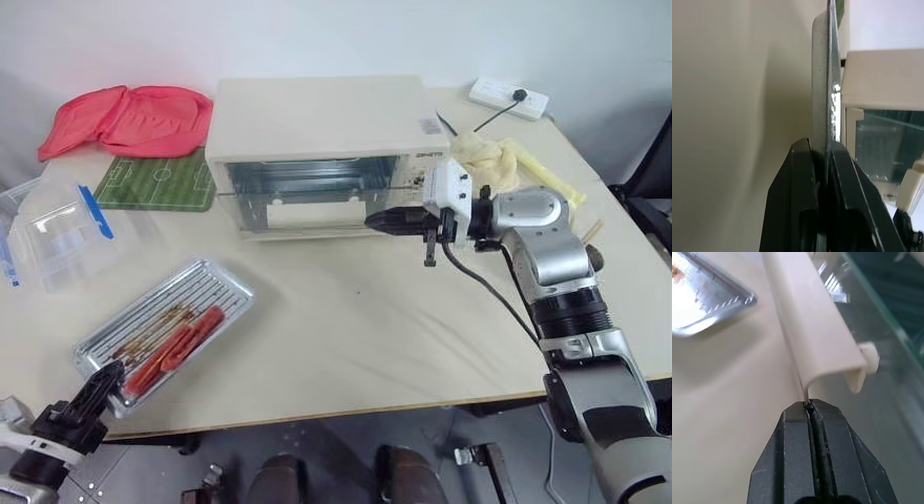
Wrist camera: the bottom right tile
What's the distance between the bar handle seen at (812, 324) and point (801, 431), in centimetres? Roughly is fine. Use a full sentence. Measured in 3D, the distance from the bar handle seen at (812, 324) to point (801, 431) is 6 centimetres.
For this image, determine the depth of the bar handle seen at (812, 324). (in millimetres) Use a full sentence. In camera coordinates, the bar handle seen at (812, 324) has a depth of 114 millimetres.
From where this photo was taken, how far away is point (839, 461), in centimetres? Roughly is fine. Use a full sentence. From the lens, point (839, 461) is about 6 centimetres away.
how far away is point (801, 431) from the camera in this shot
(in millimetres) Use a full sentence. From the viewpoint of this photo, point (801, 431) is 71 millimetres away.
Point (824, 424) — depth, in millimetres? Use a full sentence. The estimated depth of point (824, 424) from the camera is 73 millimetres.
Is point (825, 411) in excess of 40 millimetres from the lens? Yes
